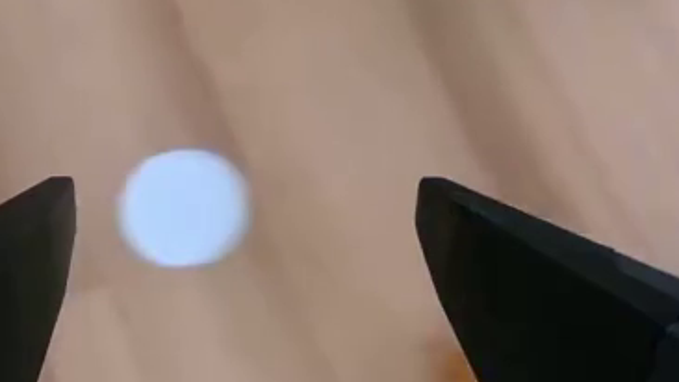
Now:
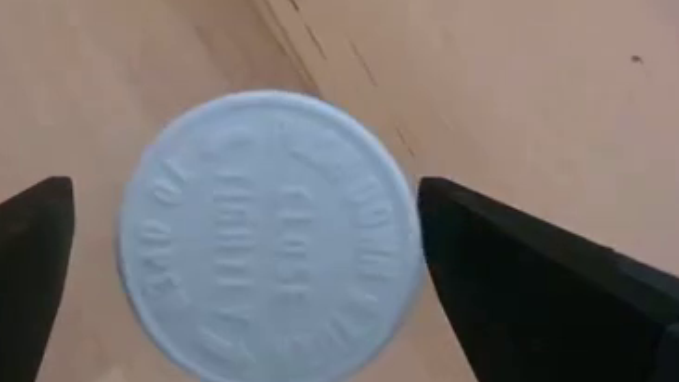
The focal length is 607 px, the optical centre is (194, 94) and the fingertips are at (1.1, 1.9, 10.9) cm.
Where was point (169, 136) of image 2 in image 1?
[150, 164]
